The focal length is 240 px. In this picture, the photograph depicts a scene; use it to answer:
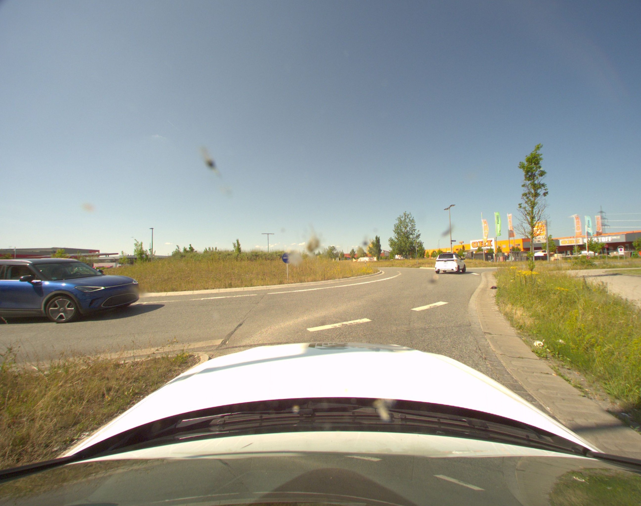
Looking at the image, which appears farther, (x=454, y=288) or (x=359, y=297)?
(x=454, y=288)

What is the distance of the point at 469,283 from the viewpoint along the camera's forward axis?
437 inches

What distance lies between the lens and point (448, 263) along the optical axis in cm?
1634

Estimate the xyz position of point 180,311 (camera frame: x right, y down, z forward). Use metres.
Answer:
(-4.06, 1.66, 6.73)

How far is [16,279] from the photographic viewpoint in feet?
19.4

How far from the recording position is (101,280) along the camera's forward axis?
22.5 ft

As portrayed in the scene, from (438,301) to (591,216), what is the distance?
69353 mm

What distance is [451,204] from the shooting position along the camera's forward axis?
26576 mm

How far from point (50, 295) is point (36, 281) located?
0.48m

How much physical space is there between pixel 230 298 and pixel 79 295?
3.85 metres

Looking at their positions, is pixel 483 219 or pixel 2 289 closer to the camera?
pixel 2 289

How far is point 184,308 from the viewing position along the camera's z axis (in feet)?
23.4

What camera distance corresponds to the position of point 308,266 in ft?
54.8

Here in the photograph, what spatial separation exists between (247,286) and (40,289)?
610 cm

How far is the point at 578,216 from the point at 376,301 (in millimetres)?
68129

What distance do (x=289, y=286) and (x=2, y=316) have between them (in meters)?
8.37

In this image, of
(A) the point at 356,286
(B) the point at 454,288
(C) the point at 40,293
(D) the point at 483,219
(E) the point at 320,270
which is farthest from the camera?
(D) the point at 483,219

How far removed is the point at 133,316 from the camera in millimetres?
6289

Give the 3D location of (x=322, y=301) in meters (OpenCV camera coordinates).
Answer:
(-0.07, 1.56, 7.60)

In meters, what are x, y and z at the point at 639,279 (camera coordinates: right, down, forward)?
(13.22, 1.15, 10.10)

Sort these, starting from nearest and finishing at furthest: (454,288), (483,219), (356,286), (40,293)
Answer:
(40,293) → (454,288) → (356,286) → (483,219)

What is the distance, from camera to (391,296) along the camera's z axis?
26.3 feet

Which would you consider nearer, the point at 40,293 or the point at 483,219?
the point at 40,293
